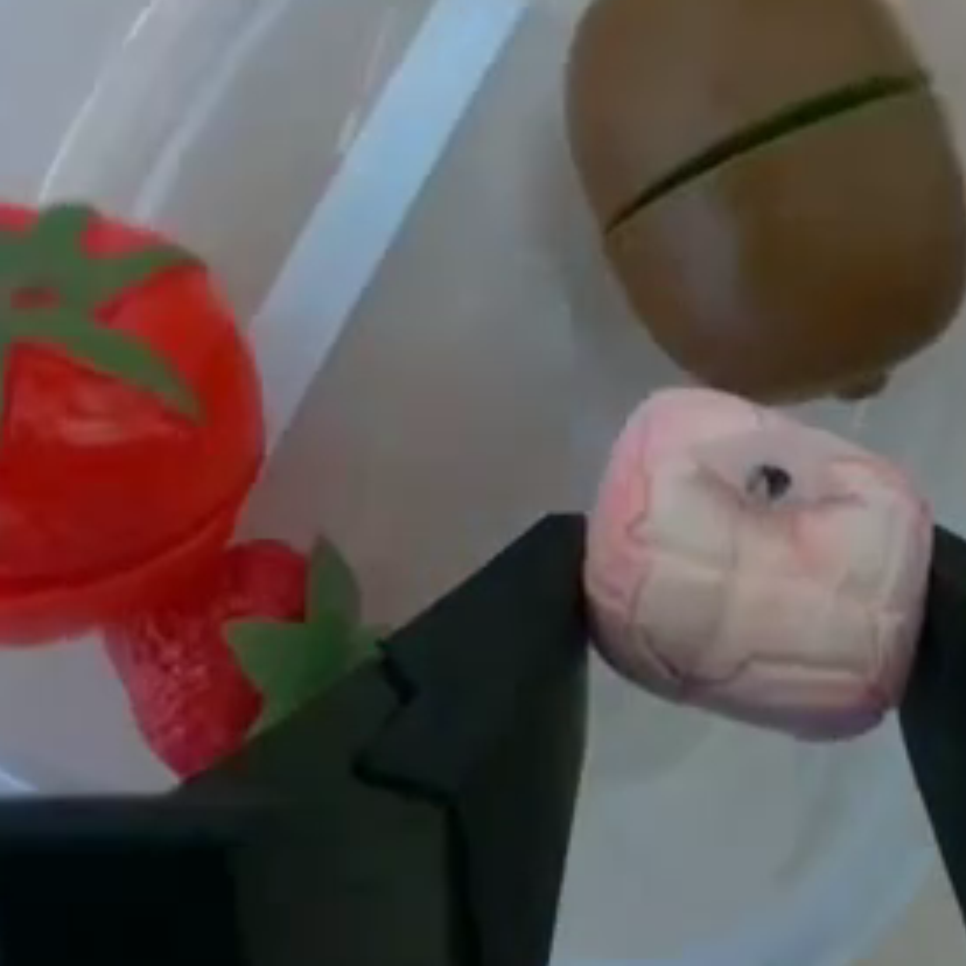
With respect to the image's vertical axis, is the red tomato @ 22,414 displaced down or up from the small strawberry @ 222,666? Answer: up
How do I get the pale pink berry @ 757,568 to the location of the small strawberry @ 222,666? Answer in camera directions: left/right, up/down, forward/back. Measure in millimeters. Roughly is fine. Count left and down and forward as positive. Answer: +67, +25, +67
Which direction, right or left, gets the red tomato @ 22,414 over to the small strawberry @ 222,666? Answer: right
Which way does the red tomato @ 22,414 need to move relative to the camera to reach the pale pink berry @ 757,568, farther or closer? Answer: closer
